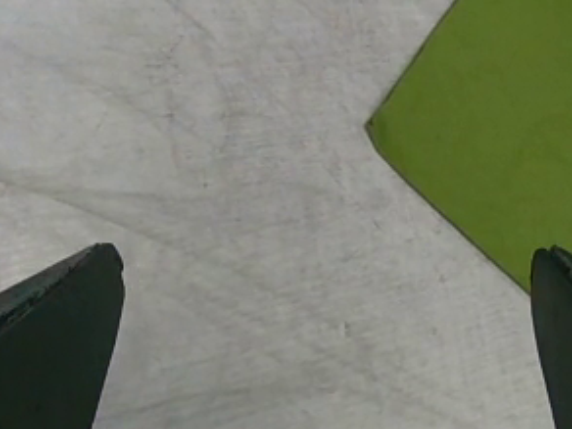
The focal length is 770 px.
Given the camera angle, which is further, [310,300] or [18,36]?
[310,300]

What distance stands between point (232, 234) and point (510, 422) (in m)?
0.13

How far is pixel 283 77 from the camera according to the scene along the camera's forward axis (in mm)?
287

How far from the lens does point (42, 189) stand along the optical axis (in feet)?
0.81

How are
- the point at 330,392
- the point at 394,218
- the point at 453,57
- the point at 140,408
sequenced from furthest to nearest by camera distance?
the point at 453,57
the point at 394,218
the point at 330,392
the point at 140,408

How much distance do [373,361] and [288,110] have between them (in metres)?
0.10

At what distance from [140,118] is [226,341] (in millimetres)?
80

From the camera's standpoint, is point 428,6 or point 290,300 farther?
point 428,6

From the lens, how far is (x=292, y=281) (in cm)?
27.3

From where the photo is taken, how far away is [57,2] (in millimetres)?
260

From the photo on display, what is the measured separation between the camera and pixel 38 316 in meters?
0.12

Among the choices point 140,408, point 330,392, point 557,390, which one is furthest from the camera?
point 330,392

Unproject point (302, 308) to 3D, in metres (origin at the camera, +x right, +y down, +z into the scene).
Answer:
(0.006, 0.033, 0.273)

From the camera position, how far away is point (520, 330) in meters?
0.31

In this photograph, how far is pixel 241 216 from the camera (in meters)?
0.27

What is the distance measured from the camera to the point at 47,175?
0.813 ft

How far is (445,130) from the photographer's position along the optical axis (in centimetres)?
31.1

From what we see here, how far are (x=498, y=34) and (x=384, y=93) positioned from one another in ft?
0.23

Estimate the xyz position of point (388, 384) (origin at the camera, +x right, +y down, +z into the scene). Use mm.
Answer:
(38, 62, 280)

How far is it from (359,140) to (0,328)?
0.21 meters

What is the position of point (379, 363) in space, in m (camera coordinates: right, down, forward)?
(0.034, 0.054, 0.280)

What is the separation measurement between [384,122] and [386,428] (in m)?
0.12
